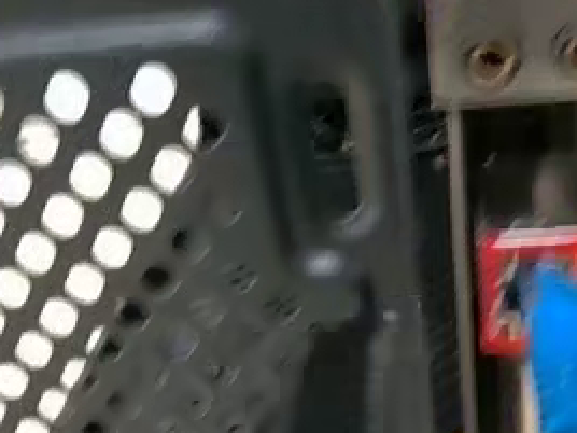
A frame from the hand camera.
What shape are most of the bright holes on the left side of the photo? Round
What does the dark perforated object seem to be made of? It seems to be made of plastic.
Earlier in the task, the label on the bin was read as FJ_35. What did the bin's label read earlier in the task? FJ_35
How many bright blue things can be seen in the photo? There is one bright blue thing.
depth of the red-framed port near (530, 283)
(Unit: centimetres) 11.6
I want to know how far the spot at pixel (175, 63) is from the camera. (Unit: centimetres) 10.6
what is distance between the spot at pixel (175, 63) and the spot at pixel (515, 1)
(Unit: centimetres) 4.2
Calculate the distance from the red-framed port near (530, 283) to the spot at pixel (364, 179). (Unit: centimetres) 2.8
